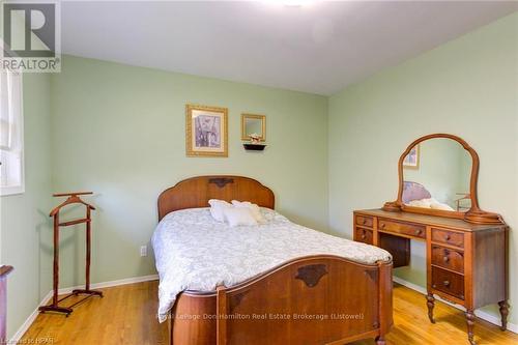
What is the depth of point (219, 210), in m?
3.133
